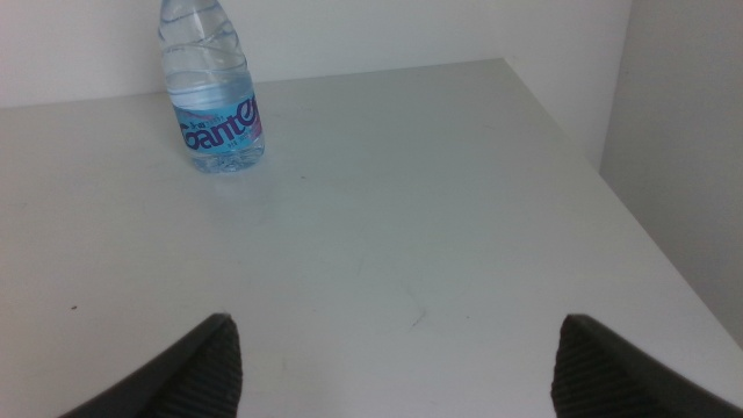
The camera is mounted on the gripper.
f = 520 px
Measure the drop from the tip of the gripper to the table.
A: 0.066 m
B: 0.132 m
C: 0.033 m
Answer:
B
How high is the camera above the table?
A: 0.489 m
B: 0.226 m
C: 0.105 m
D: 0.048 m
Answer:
B
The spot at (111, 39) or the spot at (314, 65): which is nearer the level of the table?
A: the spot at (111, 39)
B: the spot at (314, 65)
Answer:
B
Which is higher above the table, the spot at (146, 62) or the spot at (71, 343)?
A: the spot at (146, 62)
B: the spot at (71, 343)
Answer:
A
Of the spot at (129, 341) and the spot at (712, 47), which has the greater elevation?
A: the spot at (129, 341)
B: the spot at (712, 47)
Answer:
B
